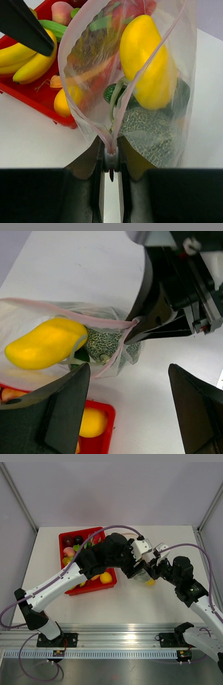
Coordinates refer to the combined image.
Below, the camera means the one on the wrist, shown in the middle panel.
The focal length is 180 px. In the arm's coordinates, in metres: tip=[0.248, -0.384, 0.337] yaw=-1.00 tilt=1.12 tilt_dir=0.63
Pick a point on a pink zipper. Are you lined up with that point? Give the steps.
Pink zipper: at (104, 322)
Where the gripper would land if lowered vertically: (145, 384)
Offset right in the image ≈ -0.033 m
Offset up in the image ≈ 0.053 m
Image right, in the arm's axes = (cos(yaw), sin(yaw)) = (cos(-1.00), sin(-1.00)) = (0.540, -0.841)
Image up, in the arm's axes = (-sin(yaw), cos(yaw)) = (0.841, 0.540)
Move = offset right × image right + offset up × image up = -0.033 × (0.540, -0.841) + 0.053 × (0.841, 0.540) = (0.027, 0.056) m
Goal = tip + move = (0.248, -0.384) + (0.027, 0.056) = (0.275, -0.328) m
Length of the move = √(0.027² + 0.056²) = 0.062 m
Lined up (within 0.02 m)? 0.062 ≥ 0.02, so no
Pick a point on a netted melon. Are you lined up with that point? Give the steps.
Netted melon: at (107, 344)
Where the gripper would land if lowered vertically: (145, 384)
Offset right in the image ≈ -0.056 m
Offset up in the image ≈ 0.055 m
Image right, in the arm's axes = (cos(yaw), sin(yaw)) = (cos(-1.00), sin(-1.00)) = (0.540, -0.841)
Image up, in the arm's axes = (-sin(yaw), cos(yaw)) = (0.841, 0.540)
Move = offset right × image right + offset up × image up = -0.056 × (0.540, -0.841) + 0.055 × (0.841, 0.540) = (0.016, 0.077) m
Goal = tip + move = (0.248, -0.384) + (0.016, 0.077) = (0.264, -0.307) m
Length of the move = √(0.016² + 0.077²) = 0.079 m
Lined up (within 0.02 m)? 0.079 ≥ 0.02, so no
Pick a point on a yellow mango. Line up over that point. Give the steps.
Yellow mango: at (44, 342)
Where the gripper would land if lowered vertically: (145, 384)
Offset right in the image ≈ -0.128 m
Offset up in the image ≈ 0.043 m
Image right, in the arm's axes = (cos(yaw), sin(yaw)) = (cos(-1.00), sin(-1.00)) = (0.540, -0.841)
Image up, in the arm's axes = (-sin(yaw), cos(yaw)) = (0.841, 0.540)
Move = offset right × image right + offset up × image up = -0.128 × (0.540, -0.841) + 0.043 × (0.841, 0.540) = (-0.033, 0.131) m
Goal = tip + move = (0.248, -0.384) + (-0.033, 0.131) = (0.215, -0.253) m
Length of the move = √((-0.033)² + 0.131²) = 0.135 m
Lined up already (within 0.02 m)? 0.135 ≥ 0.02, so no
